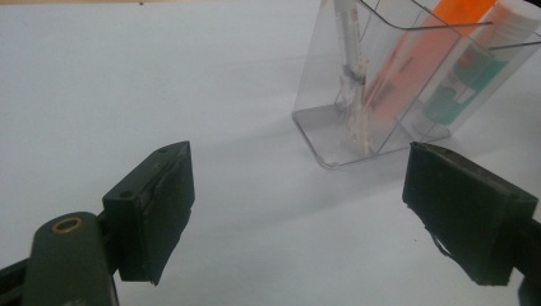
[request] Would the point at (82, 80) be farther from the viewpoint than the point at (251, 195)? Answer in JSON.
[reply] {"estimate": true}
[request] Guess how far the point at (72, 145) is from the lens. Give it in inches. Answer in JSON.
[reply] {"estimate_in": 7.0}
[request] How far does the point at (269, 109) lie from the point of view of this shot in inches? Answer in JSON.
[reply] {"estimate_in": 8.8}
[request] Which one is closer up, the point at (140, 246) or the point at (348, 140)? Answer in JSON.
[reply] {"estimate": "point at (140, 246)"}
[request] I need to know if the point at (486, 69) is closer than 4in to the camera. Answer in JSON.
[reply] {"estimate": false}
